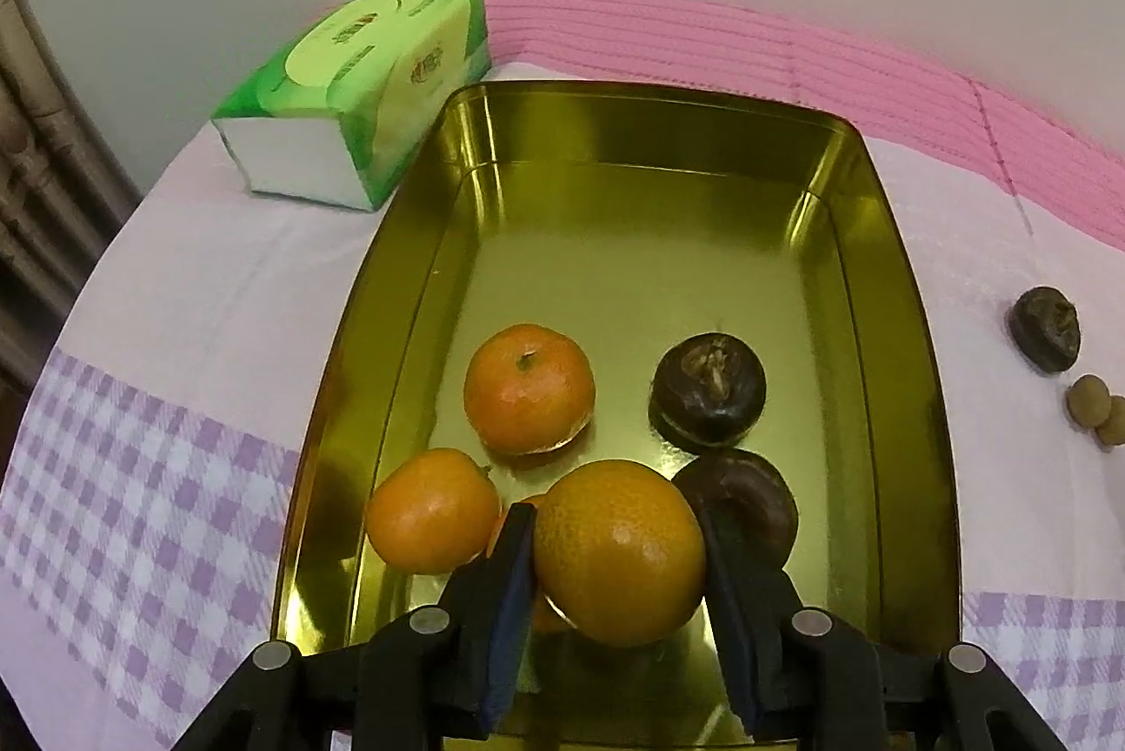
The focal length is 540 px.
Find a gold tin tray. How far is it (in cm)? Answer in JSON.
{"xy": [632, 217], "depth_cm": 22.5}
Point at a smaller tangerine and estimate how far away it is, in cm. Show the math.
Pixel: (530, 386)
Opposite edges: (463, 389), (595, 389)
Apparent size = 595 - 463 = 132 px
Real size ~ 4.0 cm
Depth = focal length * real size / apparent size = 540 * 4.0 / 132 = 16.4 cm
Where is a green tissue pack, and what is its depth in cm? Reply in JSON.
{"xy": [333, 119], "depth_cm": 18.1}
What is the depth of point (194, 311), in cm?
20.0
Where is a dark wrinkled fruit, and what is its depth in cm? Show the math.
Pixel: (709, 383)
Opposite edges: (651, 392), (765, 392)
Apparent size = 765 - 651 = 114 px
Real size ~ 3.7 cm
Depth = focal length * real size / apparent size = 540 * 3.7 / 114 = 17.5 cm
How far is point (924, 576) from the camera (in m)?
0.131
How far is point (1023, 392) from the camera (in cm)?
19.6
